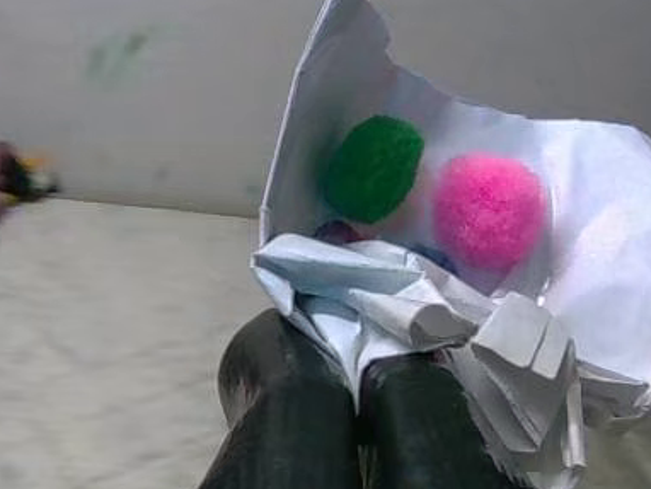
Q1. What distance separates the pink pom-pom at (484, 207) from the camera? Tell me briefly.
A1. 13.4 centimetres from the camera.

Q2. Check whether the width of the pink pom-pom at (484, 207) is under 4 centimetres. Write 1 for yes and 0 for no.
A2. 1

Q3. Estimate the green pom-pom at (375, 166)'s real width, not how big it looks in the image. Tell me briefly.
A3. Around 1.6 centimetres, I'd say.

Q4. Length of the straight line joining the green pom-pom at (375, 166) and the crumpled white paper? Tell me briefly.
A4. Close to 3.2 centimetres.

